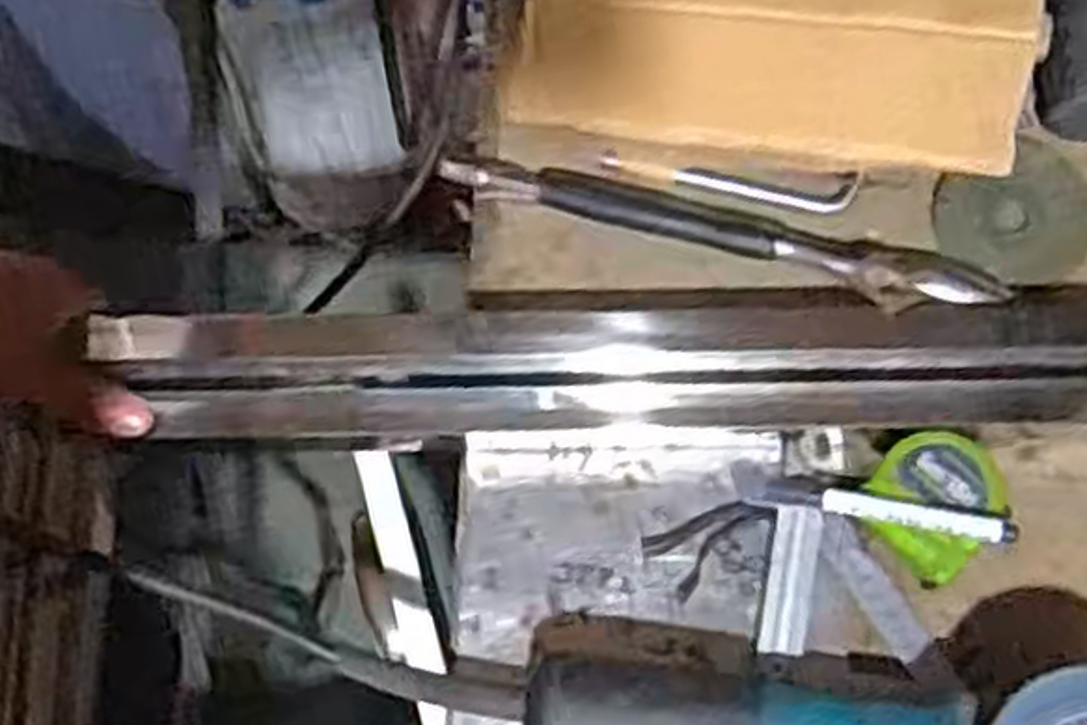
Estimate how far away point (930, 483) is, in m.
0.629
